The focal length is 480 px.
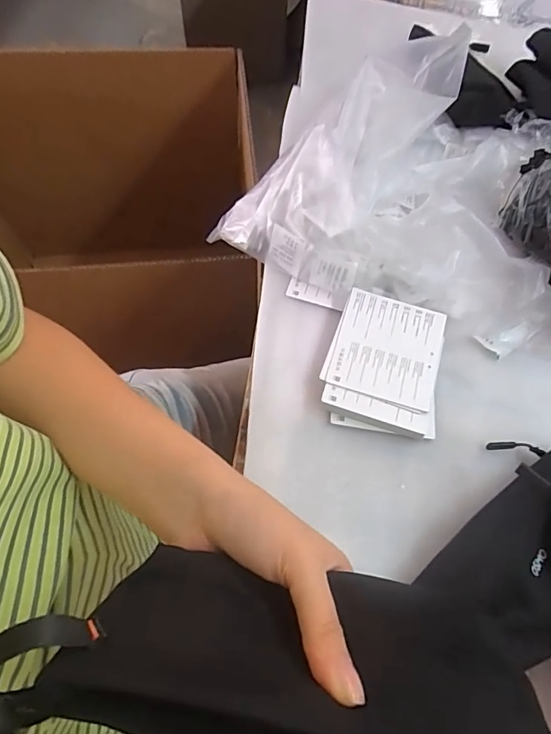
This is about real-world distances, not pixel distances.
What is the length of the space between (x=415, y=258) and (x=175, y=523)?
31.0cm

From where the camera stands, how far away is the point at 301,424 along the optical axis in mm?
402

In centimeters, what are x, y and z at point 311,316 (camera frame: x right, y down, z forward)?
(3.5, -4.9, 45.4)

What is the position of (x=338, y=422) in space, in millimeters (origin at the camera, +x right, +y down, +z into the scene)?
(54, 47, 404)

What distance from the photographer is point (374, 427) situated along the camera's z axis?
1.319ft

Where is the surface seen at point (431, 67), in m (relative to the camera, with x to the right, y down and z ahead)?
(0.171, -0.328, 0.514)

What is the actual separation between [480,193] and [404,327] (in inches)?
6.80

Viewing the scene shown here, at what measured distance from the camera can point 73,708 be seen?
17.7 cm

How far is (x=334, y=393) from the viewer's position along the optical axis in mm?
398

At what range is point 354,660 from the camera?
0.649 ft

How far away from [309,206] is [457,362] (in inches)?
7.93

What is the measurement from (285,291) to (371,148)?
0.603 ft

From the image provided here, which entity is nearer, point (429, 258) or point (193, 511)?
point (193, 511)

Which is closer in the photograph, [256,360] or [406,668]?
[406,668]

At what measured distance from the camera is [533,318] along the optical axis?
433 millimetres

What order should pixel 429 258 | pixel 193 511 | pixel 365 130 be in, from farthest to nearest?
pixel 365 130 → pixel 429 258 → pixel 193 511

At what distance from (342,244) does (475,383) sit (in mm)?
176

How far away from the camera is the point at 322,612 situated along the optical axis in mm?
205

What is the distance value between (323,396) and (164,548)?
0.200 meters

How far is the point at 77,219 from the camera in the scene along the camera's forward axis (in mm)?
1124

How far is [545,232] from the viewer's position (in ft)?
1.496

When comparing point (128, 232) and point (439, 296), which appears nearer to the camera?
point (439, 296)

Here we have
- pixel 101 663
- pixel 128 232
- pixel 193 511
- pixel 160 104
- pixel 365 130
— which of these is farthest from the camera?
pixel 128 232
